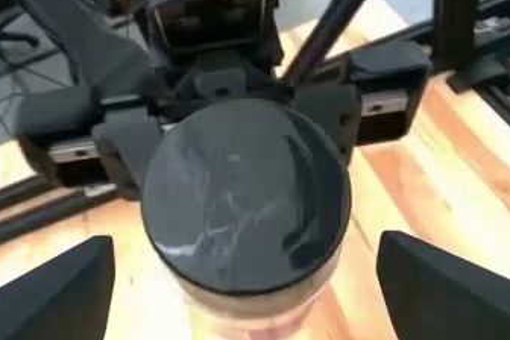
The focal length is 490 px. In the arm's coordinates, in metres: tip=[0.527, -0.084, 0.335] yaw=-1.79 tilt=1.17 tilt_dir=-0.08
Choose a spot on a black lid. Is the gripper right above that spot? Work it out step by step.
Black lid: pixel (245, 188)
Where the gripper would land: (253, 255)
Error right in the picture ≈ 0.002 m
Error up in the picture ≈ 0.010 m
Picture right, in the arm's axes = (cos(yaw), sin(yaw)) = (cos(-1.79), sin(-1.79)) = (-0.217, -0.976)
Picture up, in the arm's axes = (-sin(yaw), cos(yaw)) = (0.976, -0.217)
Move = error right × picture right + error up × picture up = 0.002 × (-0.217, -0.976) + 0.010 × (0.976, -0.217) = (0.009, -0.004) m
Goal = tip + move = (0.527, -0.084) + (0.009, -0.004) = (0.536, -0.088) m
Length of the move = √(0.009² + (-0.004)²) = 0.010 m
Lined up (within 0.02 m)? 0.010 < 0.02, so yes
